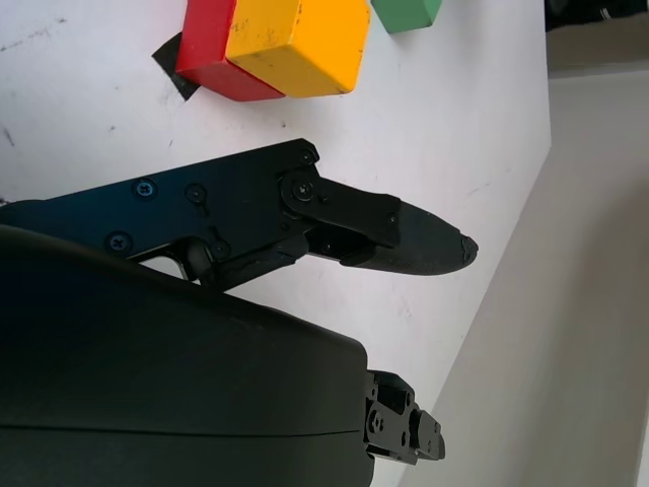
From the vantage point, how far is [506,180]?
711 millimetres

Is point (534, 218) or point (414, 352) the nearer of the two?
point (414, 352)

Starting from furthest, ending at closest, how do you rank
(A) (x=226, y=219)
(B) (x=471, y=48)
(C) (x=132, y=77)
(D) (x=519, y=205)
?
(D) (x=519, y=205), (B) (x=471, y=48), (C) (x=132, y=77), (A) (x=226, y=219)

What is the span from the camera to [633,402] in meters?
0.738

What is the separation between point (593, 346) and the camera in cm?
82.8

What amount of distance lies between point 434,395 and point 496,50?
524 millimetres

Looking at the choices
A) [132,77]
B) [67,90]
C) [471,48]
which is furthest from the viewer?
[471,48]

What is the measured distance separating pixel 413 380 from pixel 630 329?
1.906 feet

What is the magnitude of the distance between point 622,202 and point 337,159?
994 millimetres

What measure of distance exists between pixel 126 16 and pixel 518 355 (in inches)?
36.26

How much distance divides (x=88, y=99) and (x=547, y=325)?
954 mm

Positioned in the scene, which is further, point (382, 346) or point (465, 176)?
point (465, 176)

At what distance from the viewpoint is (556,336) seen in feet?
2.854

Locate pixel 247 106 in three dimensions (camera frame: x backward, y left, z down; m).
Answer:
(-0.271, 0.058, -0.094)

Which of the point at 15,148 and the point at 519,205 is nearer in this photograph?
the point at 15,148

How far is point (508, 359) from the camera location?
87.8 cm

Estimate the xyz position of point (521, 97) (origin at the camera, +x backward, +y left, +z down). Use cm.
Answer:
(-70.4, -33.5, -26.1)

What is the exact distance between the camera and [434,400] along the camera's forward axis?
60.7 centimetres

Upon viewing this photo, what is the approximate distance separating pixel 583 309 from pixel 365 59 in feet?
2.653

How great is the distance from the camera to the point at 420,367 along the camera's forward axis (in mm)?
554

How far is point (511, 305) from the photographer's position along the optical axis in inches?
37.32

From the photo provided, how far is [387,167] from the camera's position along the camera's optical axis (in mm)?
416

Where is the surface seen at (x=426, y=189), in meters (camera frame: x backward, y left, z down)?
(-0.488, -0.114, -0.068)
